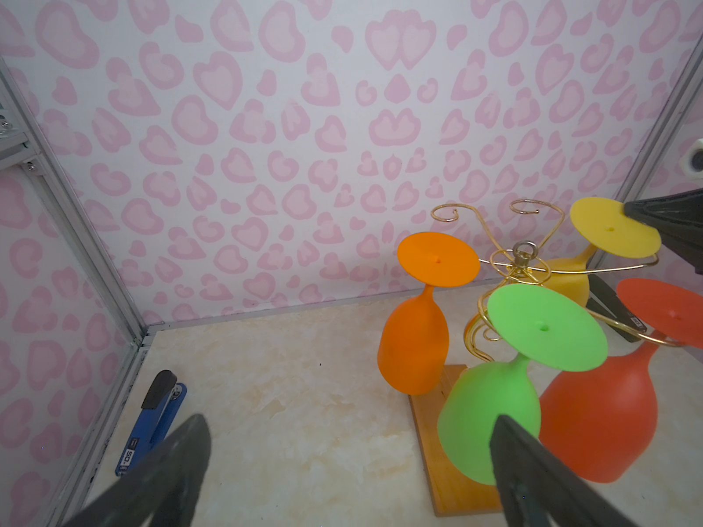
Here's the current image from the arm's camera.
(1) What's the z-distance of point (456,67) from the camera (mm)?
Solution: 534mm
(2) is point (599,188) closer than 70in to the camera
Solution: Yes
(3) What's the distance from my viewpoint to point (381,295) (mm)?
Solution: 750mm
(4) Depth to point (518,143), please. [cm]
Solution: 63.1cm
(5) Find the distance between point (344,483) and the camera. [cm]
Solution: 43.5cm
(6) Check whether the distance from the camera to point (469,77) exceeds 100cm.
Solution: No
